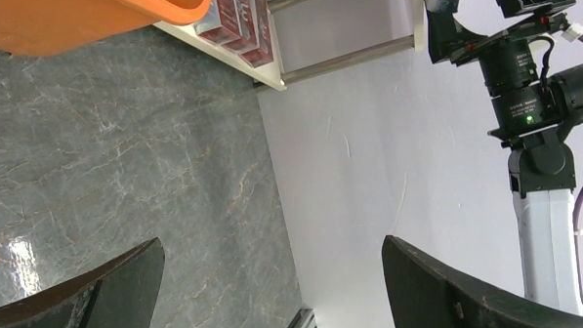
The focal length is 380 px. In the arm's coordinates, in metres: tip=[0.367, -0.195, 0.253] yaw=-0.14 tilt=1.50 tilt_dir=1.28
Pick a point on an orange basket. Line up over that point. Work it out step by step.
Orange basket: pixel (21, 8)
Going straight down, the gripper lands: left of the picture
Gap right in the picture ≈ -0.064 m (measured in the arm's xy plane; from this camera angle, the point appears right of the landing spot)
Gap up in the picture ≈ 0.153 m
Picture right, in the arm's axes = (cos(yaw), sin(yaw)) = (cos(-0.14), sin(-0.14)) = (0.990, -0.140)
Picture up, in the arm's axes = (-sin(yaw), cos(yaw)) = (0.140, 0.990)
Move = gap right * picture right + gap up * picture up = -0.064 * (0.990, -0.140) + 0.153 * (0.140, 0.990) = (-0.042, 0.160) m
New position = tip + move = (0.367, -0.195) + (-0.042, 0.160) = (0.325, -0.035) m
Length of the move = sqrt((-0.042)^2 + 0.160^2) = 0.165 m
Lined up before moving (within 0.02 m)? 0.165 >= 0.02, so no
